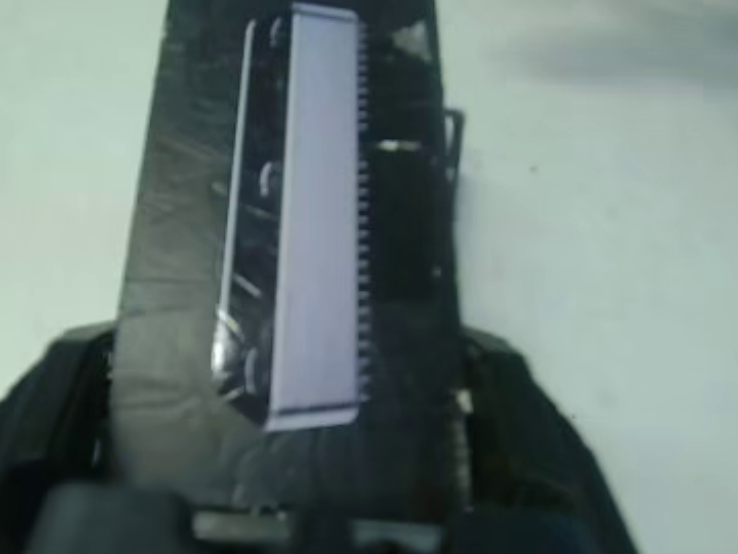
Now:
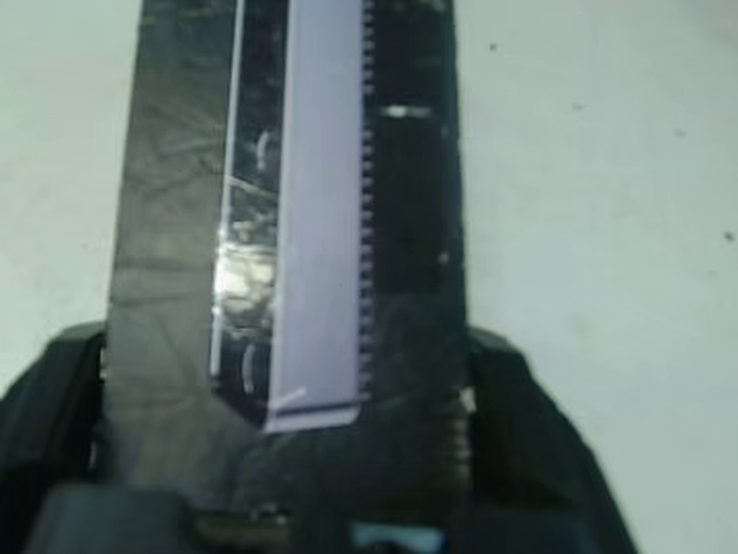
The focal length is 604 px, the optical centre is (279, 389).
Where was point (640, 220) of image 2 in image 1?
[667, 305]
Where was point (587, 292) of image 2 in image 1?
[610, 367]
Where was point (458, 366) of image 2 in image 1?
on the gripper
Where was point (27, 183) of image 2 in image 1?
hidden
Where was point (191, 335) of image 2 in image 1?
moved
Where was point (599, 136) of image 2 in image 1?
[629, 234]
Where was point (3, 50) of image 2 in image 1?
hidden
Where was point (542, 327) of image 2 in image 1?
[564, 396]
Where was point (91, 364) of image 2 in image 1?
on the gripper
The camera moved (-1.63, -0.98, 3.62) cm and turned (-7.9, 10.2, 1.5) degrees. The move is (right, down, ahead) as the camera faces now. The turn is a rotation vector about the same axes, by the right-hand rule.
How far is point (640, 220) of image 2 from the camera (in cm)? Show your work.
Same point in image 1: (667, 305)
Lens distortion: small
Without the rotation = (667, 305) rotated by (7.9, -10.2, -1.5) degrees = (535, 221)
Parallax in x = 535 - 640 = -105 px
Pixels from centre = 535 - 279 = 256 px
Depth = (focal length × move right - pixels from centre × move ahead) / parallax = (604 × (-1.63) - 256 × 3.62) / (-105) = (-984.52 - 926.72) / (-105) = -1911.24 / (-105) = 18.2 cm
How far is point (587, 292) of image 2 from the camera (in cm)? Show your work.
Same point in image 1: (610, 367)
Lens distortion: small
Without the rotation = (610, 367) rotated by (7.9, -10.2, -1.5) degrees = (483, 281)
Parallax in x = 483 - 587 = -104 px
Pixels from centre = 483 - 279 = 204 px
Depth = (focal length × move right - pixels from centre × move ahead) / parallax = (604 × (-1.63) - 204 × 3.62) / (-104) = (-984.52 - 738.48) / (-104) = -1723 / (-104) = 16.6 cm
